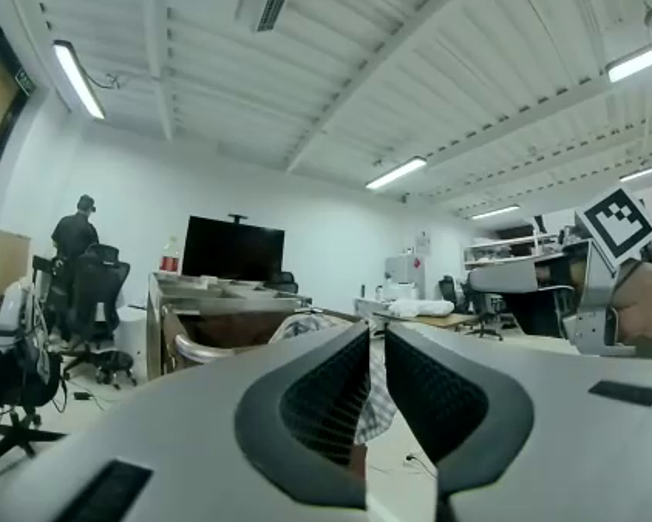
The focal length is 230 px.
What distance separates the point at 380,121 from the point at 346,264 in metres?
2.417

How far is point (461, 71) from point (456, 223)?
12.739 ft

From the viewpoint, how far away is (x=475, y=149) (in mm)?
2354

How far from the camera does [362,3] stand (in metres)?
0.983

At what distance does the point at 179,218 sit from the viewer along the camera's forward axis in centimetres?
302.1

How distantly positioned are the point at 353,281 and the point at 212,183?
2706 mm

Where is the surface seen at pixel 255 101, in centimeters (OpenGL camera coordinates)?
(-87.7, 172.8, -224.9)

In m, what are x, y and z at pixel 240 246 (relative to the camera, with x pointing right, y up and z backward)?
(-1.117, 0.166, -3.080)

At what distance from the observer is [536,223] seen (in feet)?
12.123

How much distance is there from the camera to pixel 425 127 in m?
2.358

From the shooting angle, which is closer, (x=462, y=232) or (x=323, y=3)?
(x=323, y=3)

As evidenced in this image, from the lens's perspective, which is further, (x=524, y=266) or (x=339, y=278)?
(x=339, y=278)

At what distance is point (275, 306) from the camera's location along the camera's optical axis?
0.732 m

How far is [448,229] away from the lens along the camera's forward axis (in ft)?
15.202

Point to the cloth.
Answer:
(295, 328)

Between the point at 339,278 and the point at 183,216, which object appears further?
the point at 339,278

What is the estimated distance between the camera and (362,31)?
48.27 inches

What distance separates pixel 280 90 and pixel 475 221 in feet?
16.495
